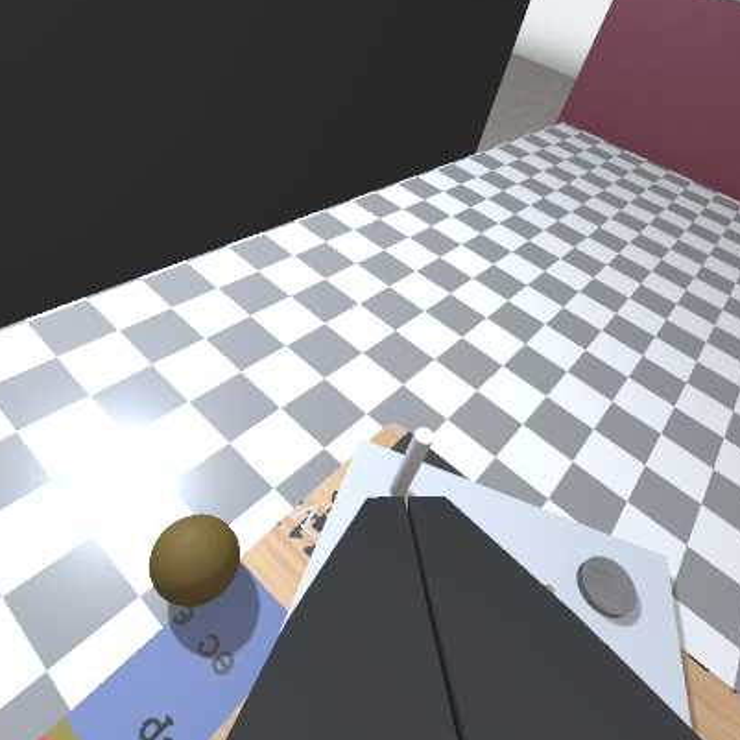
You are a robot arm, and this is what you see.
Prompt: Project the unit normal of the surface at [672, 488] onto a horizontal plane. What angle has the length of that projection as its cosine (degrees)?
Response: 90

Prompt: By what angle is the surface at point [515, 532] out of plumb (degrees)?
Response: 90

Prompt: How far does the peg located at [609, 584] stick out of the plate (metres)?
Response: 0.006

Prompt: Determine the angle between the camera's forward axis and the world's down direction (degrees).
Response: 44

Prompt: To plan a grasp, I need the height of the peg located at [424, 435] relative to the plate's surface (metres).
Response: 0.057

